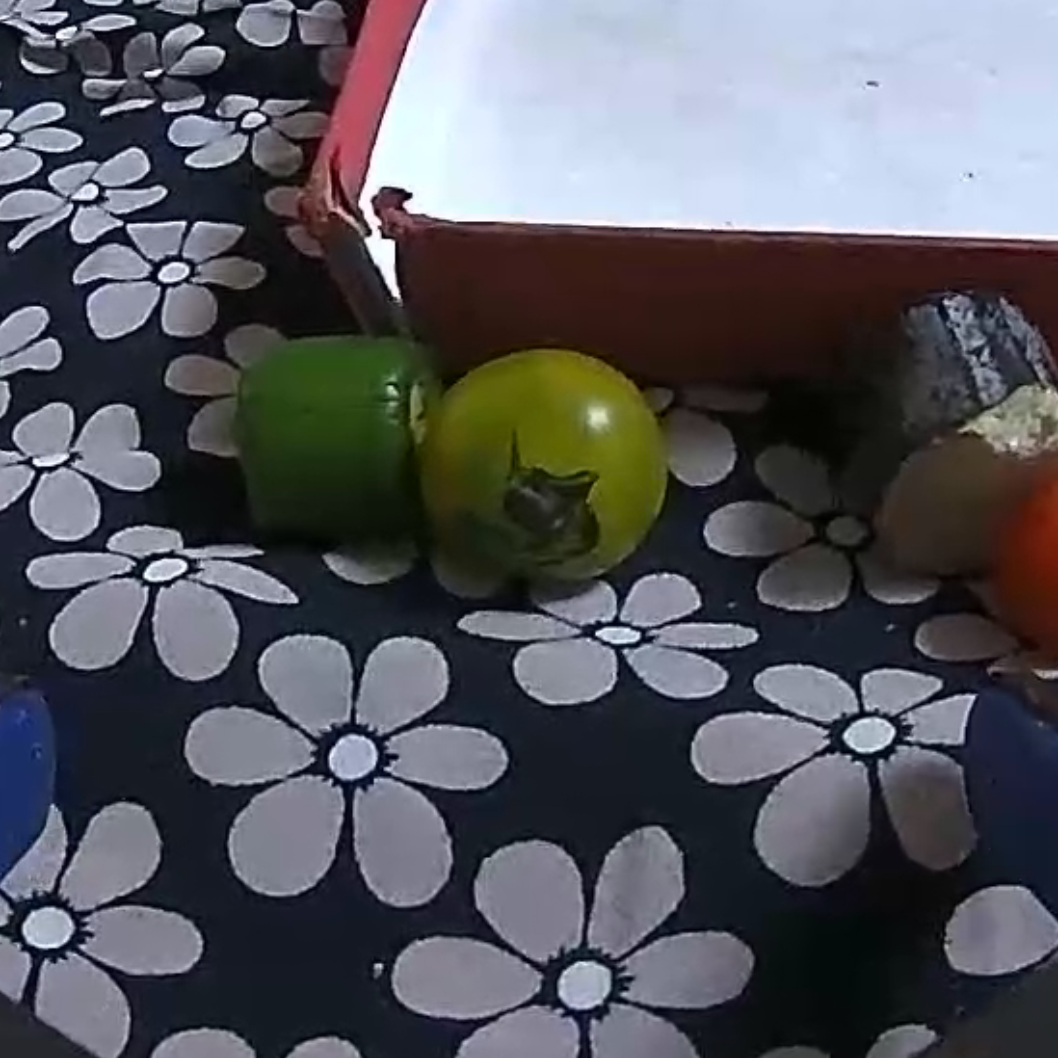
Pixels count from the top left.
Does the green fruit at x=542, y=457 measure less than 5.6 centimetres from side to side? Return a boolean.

True

